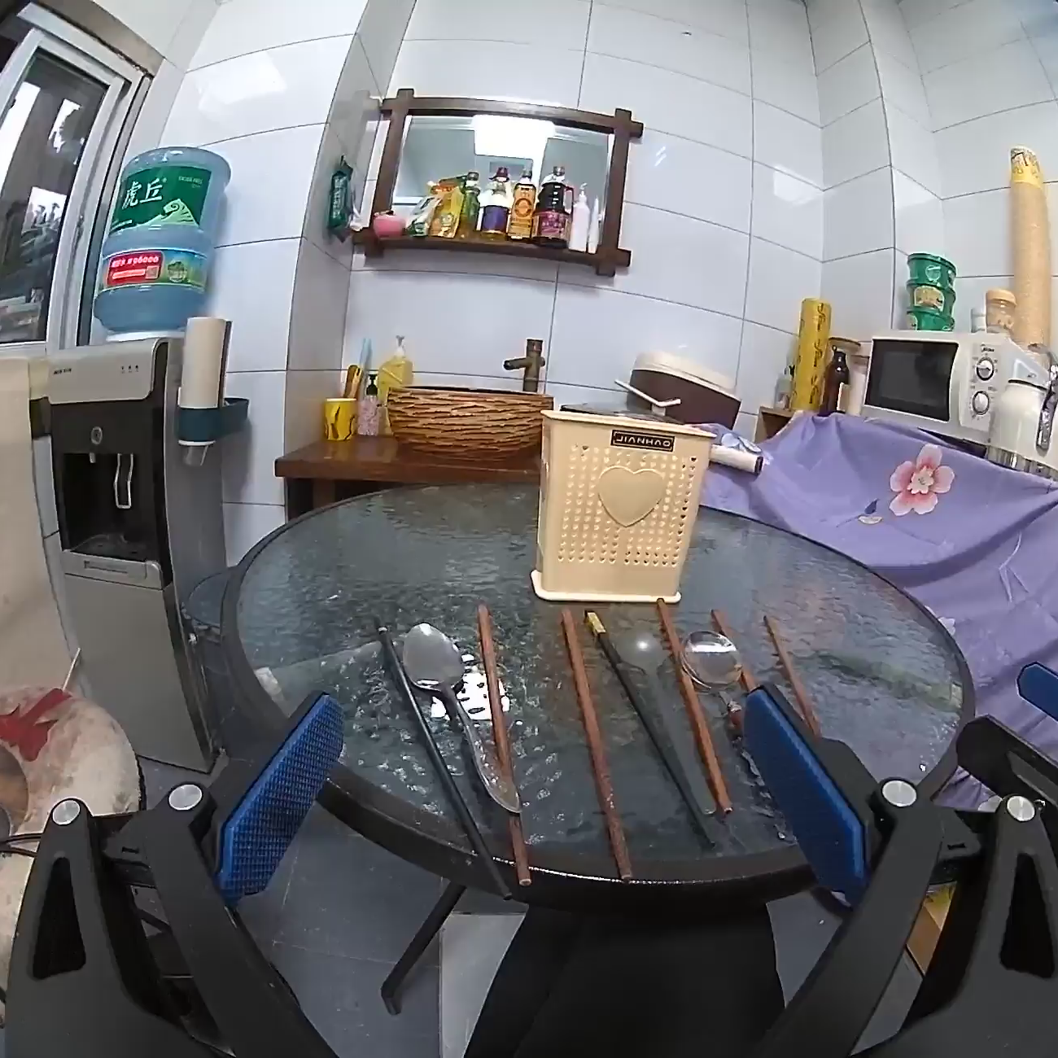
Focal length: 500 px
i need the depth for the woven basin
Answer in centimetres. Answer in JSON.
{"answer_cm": 98}
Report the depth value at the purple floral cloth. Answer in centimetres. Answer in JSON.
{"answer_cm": 70}
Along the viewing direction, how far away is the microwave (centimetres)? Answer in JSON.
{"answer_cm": 81}
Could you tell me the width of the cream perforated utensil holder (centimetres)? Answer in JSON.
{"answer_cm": 14}
